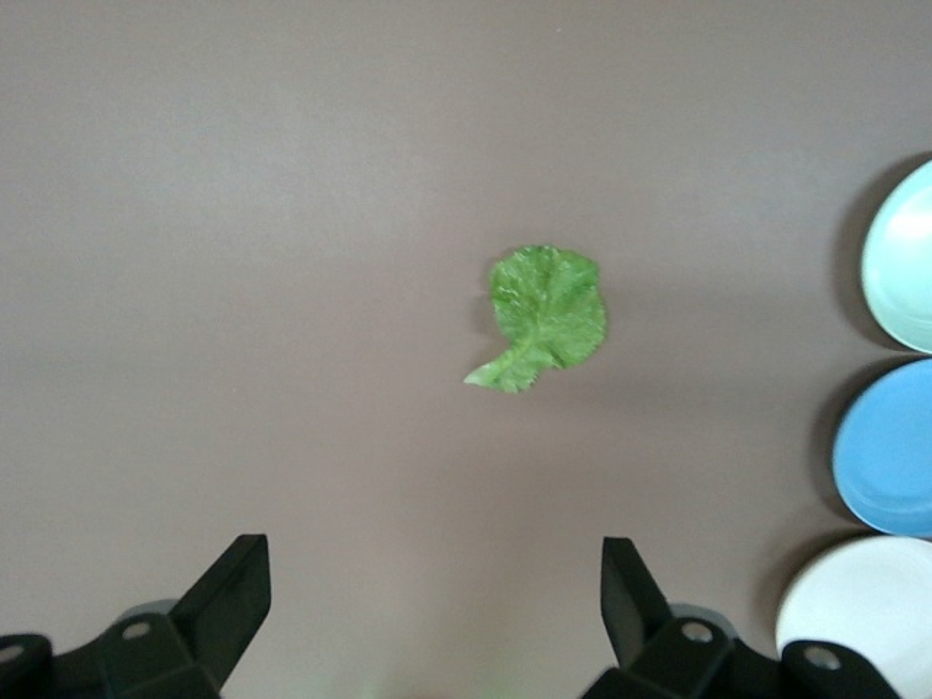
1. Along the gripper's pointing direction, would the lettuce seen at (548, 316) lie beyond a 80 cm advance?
No
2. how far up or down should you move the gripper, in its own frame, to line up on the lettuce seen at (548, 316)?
Up by 6.6 cm
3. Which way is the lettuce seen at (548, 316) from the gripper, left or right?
Right
